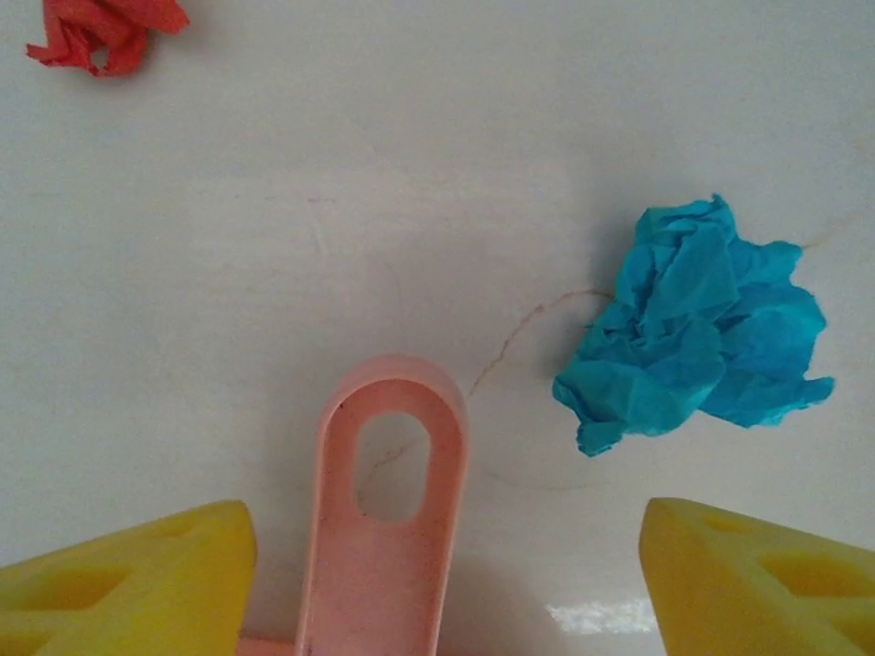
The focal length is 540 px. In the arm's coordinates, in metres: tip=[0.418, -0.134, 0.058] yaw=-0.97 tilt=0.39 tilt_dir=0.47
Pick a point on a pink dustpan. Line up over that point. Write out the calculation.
Pink dustpan: pixel (397, 588)
Where the gripper would land: (446, 519)
Offset right in the image ≈ -0.009 m
Offset up in the image ≈ -0.015 m
Image right, in the arm's axes = (cos(yaw), sin(yaw)) = (cos(-0.97), sin(-0.97)) = (0.565, -0.825)
Image up, in the arm's axes = (-sin(yaw), cos(yaw)) = (0.825, 0.565)
Move = offset right × image right + offset up × image up = -0.009 × (0.565, -0.825) + (-0.015) × (0.825, 0.565) = (-0.017, -0.001) m
Target = tip + move = (0.418, -0.134) + (-0.017, -0.001) = (0.401, -0.135) m
Length of the move = √((-0.017)² + (-0.001)²) = 0.017 m
Lined up before the move (within 0.02 m)? 0.017 < 0.02, so yes
